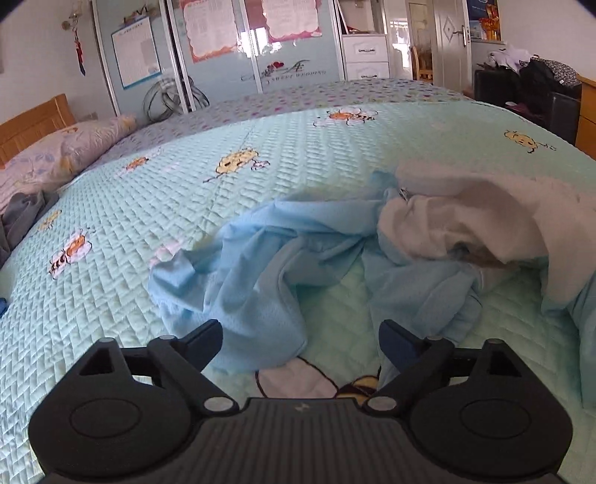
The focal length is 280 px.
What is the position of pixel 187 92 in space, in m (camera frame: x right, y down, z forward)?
(-0.963, -1.396, 1.930)

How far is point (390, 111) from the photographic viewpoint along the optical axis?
0.59 metres

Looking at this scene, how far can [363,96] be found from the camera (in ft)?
2.72

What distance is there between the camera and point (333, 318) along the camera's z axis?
7.23 inches

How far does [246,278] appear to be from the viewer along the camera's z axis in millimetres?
192

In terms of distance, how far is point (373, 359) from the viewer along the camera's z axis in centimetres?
15.6

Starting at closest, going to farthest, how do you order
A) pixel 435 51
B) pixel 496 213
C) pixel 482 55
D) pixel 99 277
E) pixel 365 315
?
pixel 496 213, pixel 365 315, pixel 99 277, pixel 482 55, pixel 435 51

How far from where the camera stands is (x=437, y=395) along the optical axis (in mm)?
58

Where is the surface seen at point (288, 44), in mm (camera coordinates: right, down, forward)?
(-97, -1676, 1727)

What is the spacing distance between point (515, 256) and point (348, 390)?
5.05 inches

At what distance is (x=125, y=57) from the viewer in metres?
1.58

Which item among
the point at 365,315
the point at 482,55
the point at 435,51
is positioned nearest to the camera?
the point at 365,315

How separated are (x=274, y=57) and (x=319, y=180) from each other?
6.875 feet

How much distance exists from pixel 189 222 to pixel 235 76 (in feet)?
7.12

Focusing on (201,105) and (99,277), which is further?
(201,105)

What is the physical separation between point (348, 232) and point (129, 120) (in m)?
1.65

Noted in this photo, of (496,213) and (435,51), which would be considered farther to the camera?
(435,51)

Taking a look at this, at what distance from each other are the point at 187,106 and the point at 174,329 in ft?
7.96

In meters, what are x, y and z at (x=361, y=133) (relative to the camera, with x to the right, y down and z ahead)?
(0.112, -0.227, 0.473)

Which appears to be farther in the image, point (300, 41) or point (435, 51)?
point (435, 51)

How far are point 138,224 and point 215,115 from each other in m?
0.81

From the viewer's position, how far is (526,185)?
120mm

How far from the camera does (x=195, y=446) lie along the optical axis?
0.144 ft
